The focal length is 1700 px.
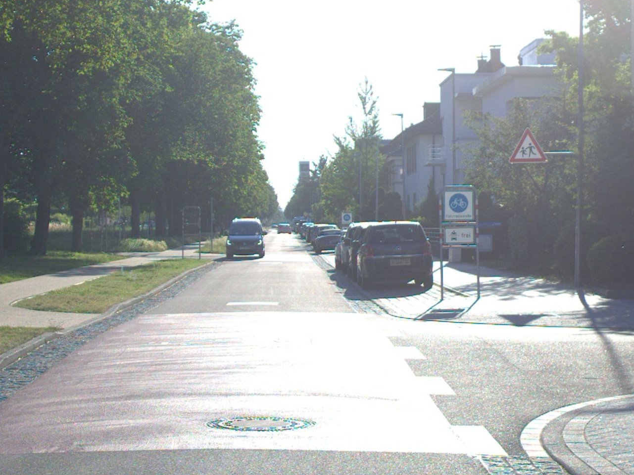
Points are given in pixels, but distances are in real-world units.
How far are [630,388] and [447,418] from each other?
3.11 meters

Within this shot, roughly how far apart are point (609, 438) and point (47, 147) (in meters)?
42.0

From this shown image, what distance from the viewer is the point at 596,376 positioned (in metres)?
17.5

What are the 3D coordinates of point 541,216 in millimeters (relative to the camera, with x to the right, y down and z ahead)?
(6497, -604, 49107)

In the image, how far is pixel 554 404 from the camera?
15012mm

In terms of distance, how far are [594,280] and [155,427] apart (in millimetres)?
24141

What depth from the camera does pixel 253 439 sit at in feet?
40.1

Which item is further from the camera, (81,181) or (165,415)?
(81,181)

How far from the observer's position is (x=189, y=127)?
6924 centimetres

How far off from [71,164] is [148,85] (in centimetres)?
405

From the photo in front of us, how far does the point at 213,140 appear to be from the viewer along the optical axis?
70.3 m

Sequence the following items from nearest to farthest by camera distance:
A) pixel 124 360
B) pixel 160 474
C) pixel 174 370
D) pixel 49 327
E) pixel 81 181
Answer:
pixel 160 474
pixel 174 370
pixel 124 360
pixel 49 327
pixel 81 181

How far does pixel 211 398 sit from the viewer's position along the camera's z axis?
15.0 meters

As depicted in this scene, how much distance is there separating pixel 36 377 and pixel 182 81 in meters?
53.1

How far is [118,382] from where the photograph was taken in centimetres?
1657

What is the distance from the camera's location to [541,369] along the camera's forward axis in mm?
17917

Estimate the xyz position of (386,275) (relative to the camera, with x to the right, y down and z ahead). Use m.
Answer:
(1.66, 0.89, 40.62)

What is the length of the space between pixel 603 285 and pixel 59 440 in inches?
1015

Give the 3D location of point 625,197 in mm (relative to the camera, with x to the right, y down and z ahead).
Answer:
(6112, -786, 33552)

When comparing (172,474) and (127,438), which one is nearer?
(172,474)

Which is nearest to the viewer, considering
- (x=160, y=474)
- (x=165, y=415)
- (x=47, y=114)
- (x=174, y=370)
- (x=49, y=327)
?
(x=160, y=474)

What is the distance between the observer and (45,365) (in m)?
18.7
